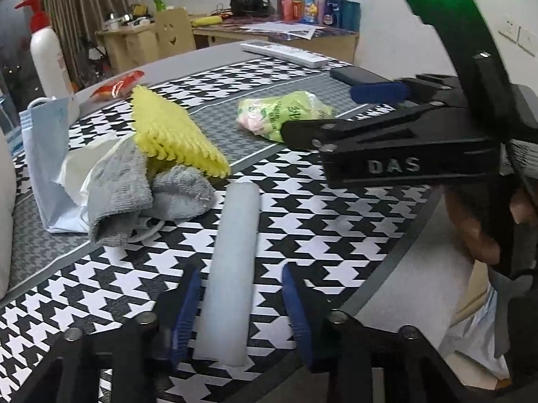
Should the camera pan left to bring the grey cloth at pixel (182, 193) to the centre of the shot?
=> Yes
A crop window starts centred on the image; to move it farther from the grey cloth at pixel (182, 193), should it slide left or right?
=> Right
